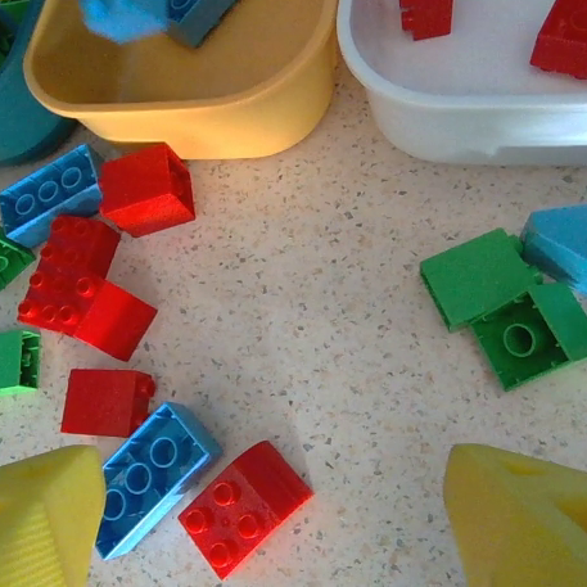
If the camera pans right, does the blue lego at (154,475) leave the frame earlier or later than whatever is at the centre right now? Answer in JSON. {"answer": "earlier"}
If the blue lego at (154,475) is dragged toward the red lego at (244,505), which side of the blue lego at (154,475) trails, left or right? Answer in JSON. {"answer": "left"}
To set a sponge in the opposite half of the image from the part of the white tray at (495,113), should the robot put it in the left or right half? Answer in JSON. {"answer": "left"}
